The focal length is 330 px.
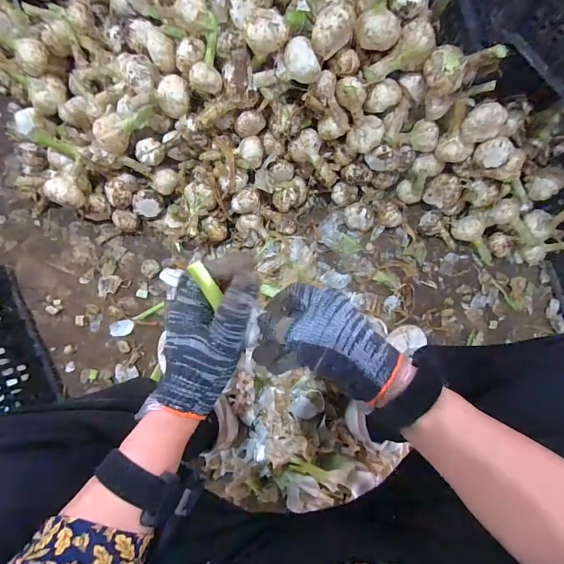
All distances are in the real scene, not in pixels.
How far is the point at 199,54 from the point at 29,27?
344mm

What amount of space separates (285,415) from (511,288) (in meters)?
0.523

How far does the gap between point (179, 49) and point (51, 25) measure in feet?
0.887

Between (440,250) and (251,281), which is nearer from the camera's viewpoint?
(251,281)

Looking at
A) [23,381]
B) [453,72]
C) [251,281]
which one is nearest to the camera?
[251,281]

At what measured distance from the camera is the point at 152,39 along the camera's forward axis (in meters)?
0.502

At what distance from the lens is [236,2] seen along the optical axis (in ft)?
1.572

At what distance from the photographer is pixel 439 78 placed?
19.10 inches

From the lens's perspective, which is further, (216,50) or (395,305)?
(395,305)

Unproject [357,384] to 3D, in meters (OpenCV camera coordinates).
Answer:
(0.058, 0.079, 0.255)

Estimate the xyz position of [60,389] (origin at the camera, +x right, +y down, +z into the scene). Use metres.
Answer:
(-0.412, 0.201, 0.619)

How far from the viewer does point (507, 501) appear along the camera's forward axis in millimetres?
227

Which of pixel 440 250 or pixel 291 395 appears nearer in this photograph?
pixel 291 395

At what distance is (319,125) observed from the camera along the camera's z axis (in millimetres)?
563

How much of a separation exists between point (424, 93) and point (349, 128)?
130 mm

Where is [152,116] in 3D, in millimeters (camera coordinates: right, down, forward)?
(-209, -268, 539)

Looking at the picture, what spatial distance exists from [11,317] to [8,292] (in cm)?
4.8

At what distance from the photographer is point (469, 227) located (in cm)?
63.8

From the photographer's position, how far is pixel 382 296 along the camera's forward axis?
660 millimetres

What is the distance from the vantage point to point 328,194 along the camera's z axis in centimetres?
66.2

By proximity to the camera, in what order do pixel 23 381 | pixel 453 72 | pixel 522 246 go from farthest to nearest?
1. pixel 522 246
2. pixel 23 381
3. pixel 453 72

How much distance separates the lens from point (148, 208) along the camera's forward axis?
0.616 meters

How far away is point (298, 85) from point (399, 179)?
0.268m
